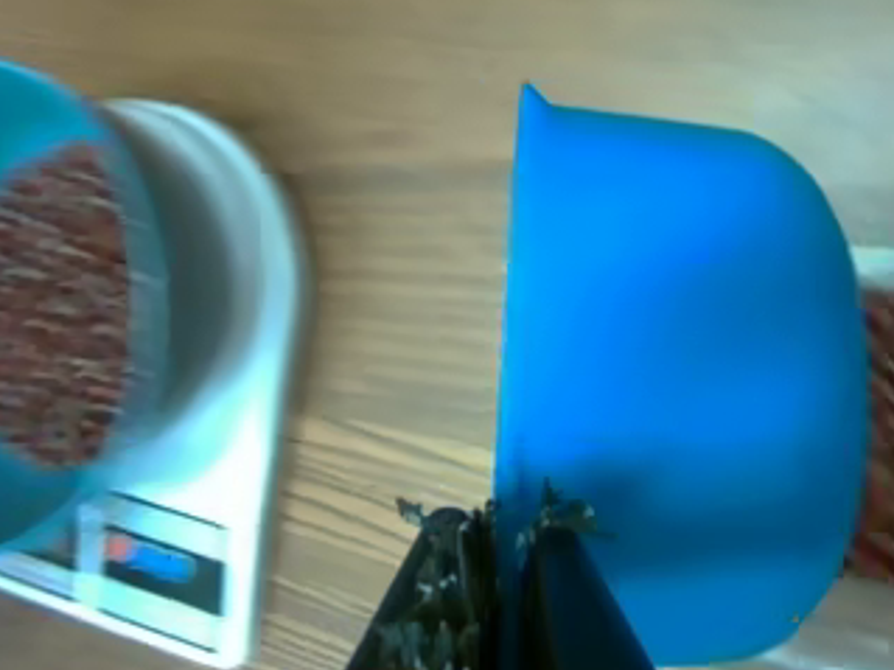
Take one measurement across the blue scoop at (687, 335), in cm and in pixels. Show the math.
Real span ≈ 6.5 cm
Edges: (669, 663), (700, 126)
Apparent span = √((700 − 669)² + (663 − 126)²) = 538 px
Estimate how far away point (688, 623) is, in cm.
10.0
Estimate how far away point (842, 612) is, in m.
0.277
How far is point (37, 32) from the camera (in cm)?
42.8
